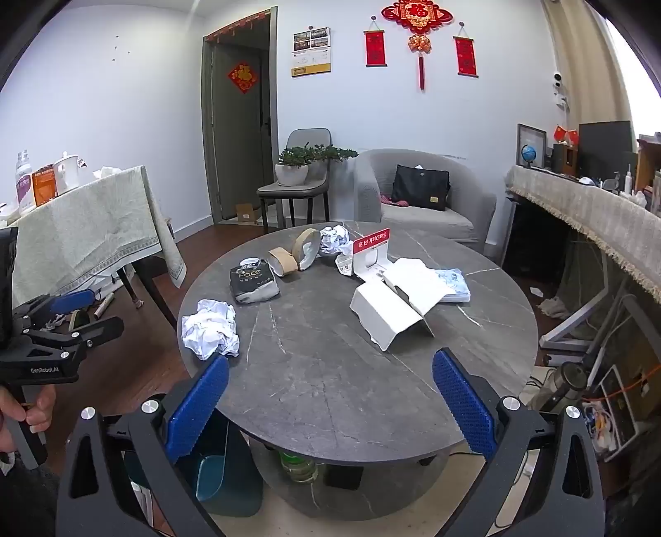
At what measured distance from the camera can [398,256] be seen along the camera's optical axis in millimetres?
398

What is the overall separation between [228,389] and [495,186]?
1846 millimetres

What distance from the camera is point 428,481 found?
1.216 ft

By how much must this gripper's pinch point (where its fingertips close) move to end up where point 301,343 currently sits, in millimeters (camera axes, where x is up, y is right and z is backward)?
(-25, -28, -106)

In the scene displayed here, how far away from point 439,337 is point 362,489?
1.286ft

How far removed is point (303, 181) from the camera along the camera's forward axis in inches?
63.04

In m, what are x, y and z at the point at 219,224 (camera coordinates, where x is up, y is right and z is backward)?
(0.556, -1.134, -2.404)

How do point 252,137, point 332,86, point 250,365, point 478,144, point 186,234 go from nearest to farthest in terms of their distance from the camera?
point 250,365 → point 478,144 → point 332,86 → point 186,234 → point 252,137

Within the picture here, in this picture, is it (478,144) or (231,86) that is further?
(231,86)

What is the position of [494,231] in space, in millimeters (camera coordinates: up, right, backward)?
(336, 1180, -1519)

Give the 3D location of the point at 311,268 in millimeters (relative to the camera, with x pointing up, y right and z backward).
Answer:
(15, -26, -369)

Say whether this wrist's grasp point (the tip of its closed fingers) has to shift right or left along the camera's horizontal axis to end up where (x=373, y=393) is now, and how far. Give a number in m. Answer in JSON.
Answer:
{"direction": "right", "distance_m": 0.033}

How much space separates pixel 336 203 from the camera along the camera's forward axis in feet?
6.167

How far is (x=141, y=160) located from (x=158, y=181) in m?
0.266

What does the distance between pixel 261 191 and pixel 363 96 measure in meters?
0.969

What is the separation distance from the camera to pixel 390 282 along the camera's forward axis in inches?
9.96

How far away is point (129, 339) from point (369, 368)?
123.7 centimetres

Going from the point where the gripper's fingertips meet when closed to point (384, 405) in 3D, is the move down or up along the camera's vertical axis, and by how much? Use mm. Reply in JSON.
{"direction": "down", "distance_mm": 60}

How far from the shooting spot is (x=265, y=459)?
0.436 meters

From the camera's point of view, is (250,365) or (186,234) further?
(186,234)

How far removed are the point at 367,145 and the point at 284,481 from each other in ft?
5.984

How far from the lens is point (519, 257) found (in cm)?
128.8

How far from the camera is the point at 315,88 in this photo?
1.475 meters

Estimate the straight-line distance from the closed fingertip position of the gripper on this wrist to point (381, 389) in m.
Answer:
0.086

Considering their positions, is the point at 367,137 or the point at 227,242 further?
the point at 227,242

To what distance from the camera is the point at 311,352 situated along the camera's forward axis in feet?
0.737

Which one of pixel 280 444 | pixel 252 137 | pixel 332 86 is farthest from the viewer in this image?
pixel 252 137
